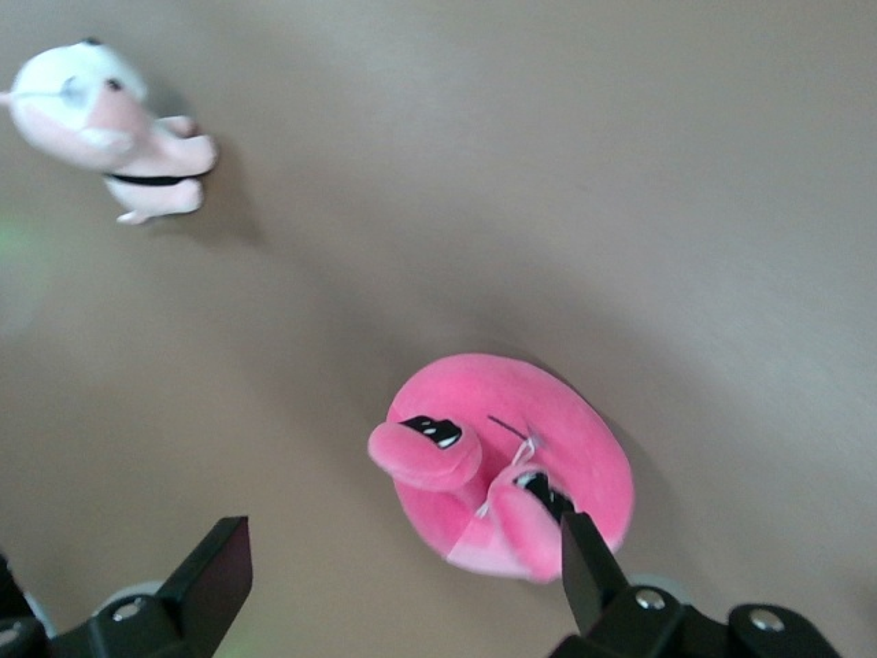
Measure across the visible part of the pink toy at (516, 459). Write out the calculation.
Real span: about 14.4 cm
Edges: (413, 524), (593, 413)
Span in the image = sqrt((593 - 413)^2 + (524 - 413)^2) = 211 px
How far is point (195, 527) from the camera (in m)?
0.62
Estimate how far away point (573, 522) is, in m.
0.14
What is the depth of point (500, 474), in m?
0.28
